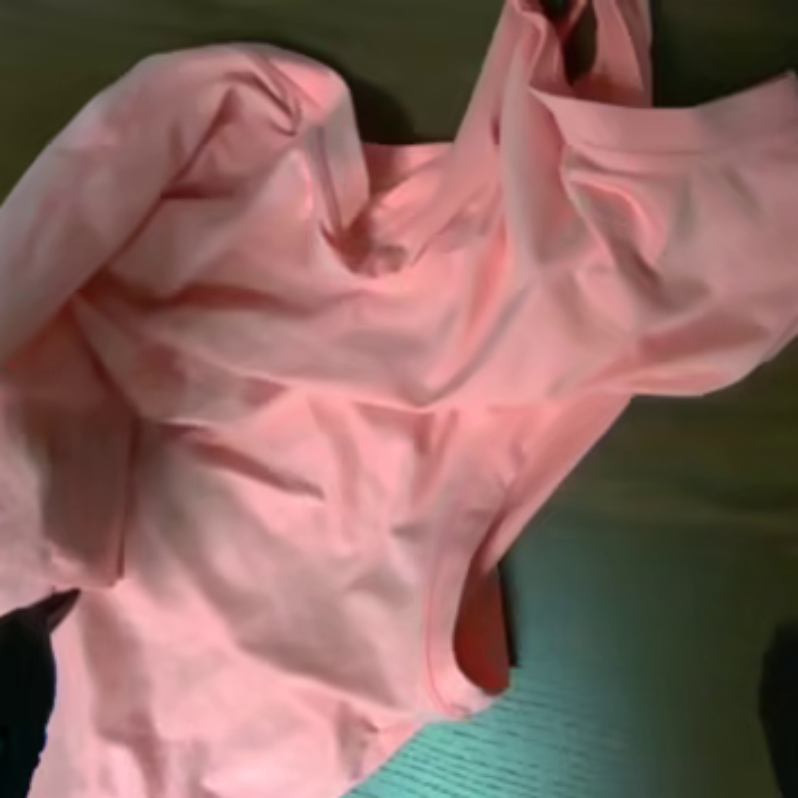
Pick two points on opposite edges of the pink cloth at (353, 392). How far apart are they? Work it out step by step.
Real size ≈ 28.6 cm
Opposite edges: (59, 136), (516, 535)
Size in pixels = √((516 − 59)² + (535 − 136)²) = 607 px
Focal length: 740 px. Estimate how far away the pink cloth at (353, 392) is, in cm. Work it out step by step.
Depth = focal length × real size ÷ size in pixels = 740 × 28.6 ÷ 607 = 34.9 cm
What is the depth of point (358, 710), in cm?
34.2
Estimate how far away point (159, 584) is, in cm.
37.1
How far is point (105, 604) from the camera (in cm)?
38.0
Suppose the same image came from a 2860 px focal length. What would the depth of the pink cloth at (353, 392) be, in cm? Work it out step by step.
Depth = focal length × real size ÷ size in pixels = 2860 × 28.6 ÷ 607 = 134.8 cm
